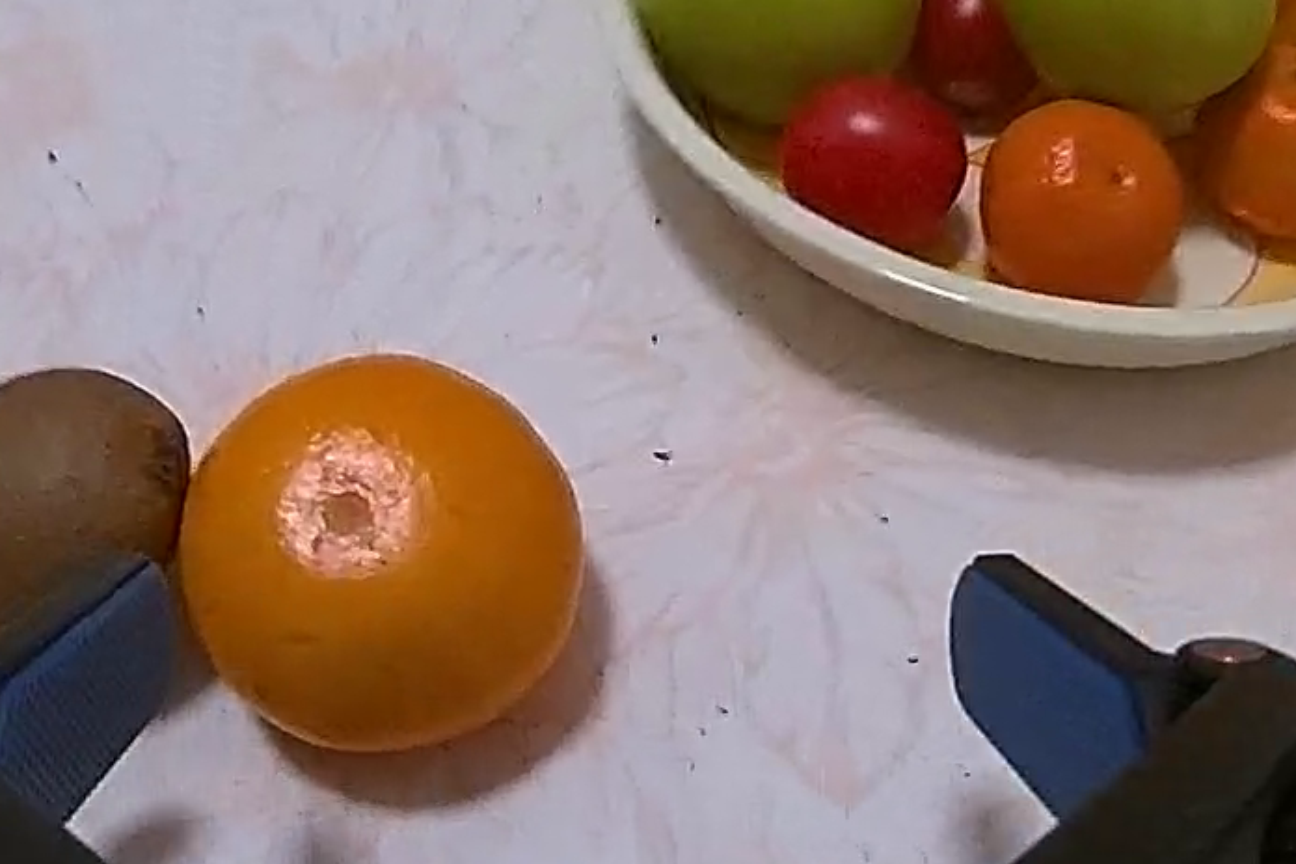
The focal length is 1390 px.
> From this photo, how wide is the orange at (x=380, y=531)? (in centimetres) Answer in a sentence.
To grasp the orange at (x=380, y=531), the gripper must open about 5.7 cm.
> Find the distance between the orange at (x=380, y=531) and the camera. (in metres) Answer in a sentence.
The range from the camera to the orange at (x=380, y=531) is 0.182 m.
